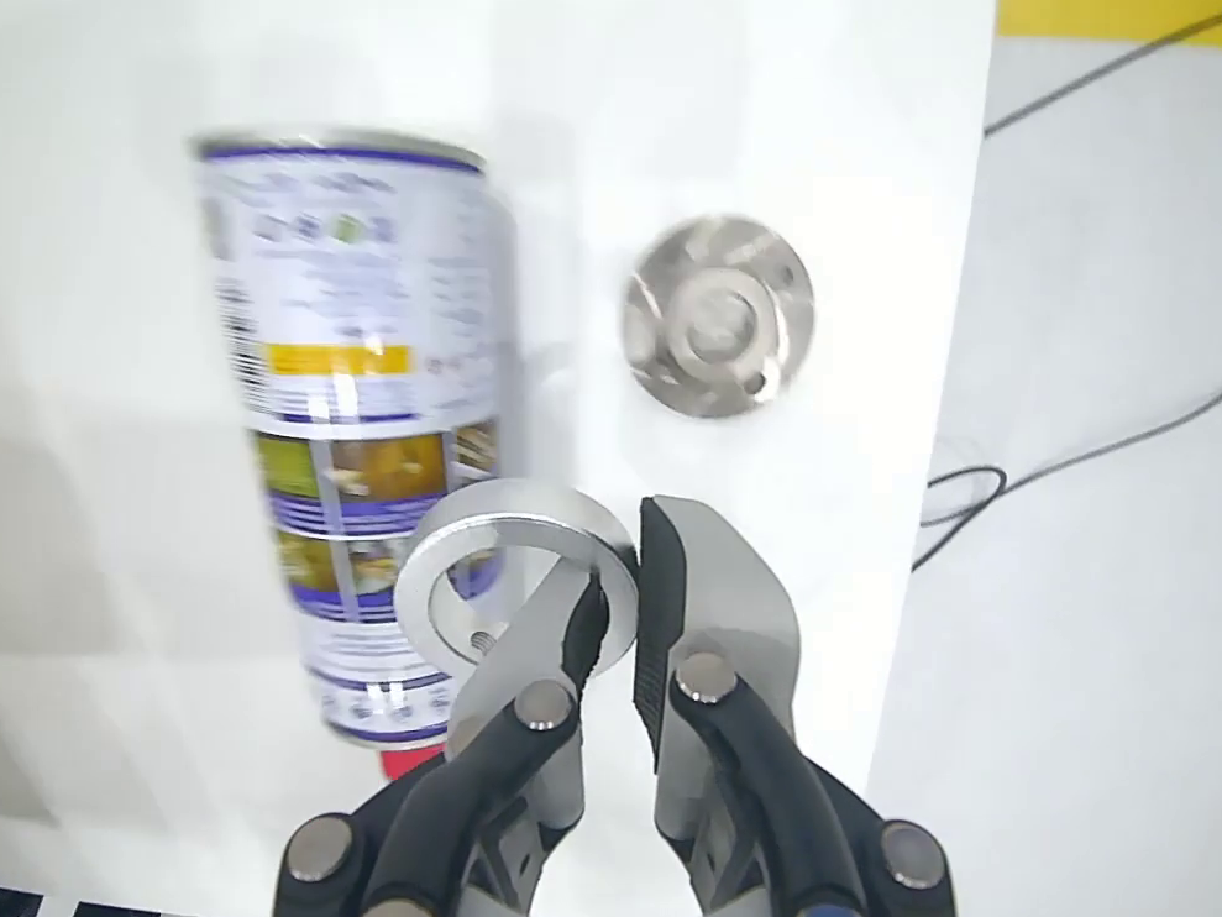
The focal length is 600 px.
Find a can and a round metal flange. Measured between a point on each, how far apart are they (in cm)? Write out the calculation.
Can: at (357, 355), depth ~ 13.0 cm
Round metal flange: at (720, 314), depth ~ 16.8 cm
Difference across the image ~ 8.7 cm
Depth difference = 16.8 - 13.0 = 3.8 cm
Straight-line distance = sqrt(difference across the image**2 + depth difference**2) = sqrt(8.7**2 + 3.8**2) = 9.5 cm
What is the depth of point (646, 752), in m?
0.255
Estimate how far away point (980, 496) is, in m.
0.784
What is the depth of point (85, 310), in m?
0.190
